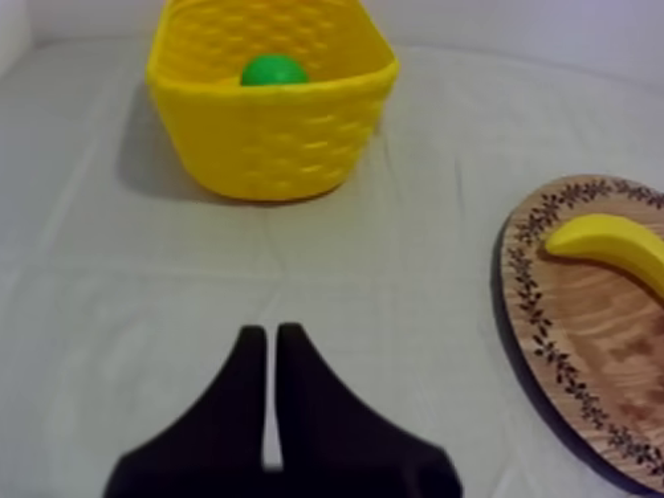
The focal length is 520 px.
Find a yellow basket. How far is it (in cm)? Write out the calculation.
Pixel: (268, 141)
Edge pixels: (154, 99), (383, 99)
Apparent span = 383 - 154 = 229 px
Actual span ≈ 17.3 cm
Depth = focal length × actual span / apparent span = 520 × 17.3 / 229 = 39.3 cm
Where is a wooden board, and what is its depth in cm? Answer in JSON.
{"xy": [605, 341], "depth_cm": 32.0}
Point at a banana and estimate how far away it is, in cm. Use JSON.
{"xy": [599, 237], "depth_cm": 35.7}
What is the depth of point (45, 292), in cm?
37.5
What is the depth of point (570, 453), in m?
0.265
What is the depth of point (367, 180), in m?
0.467
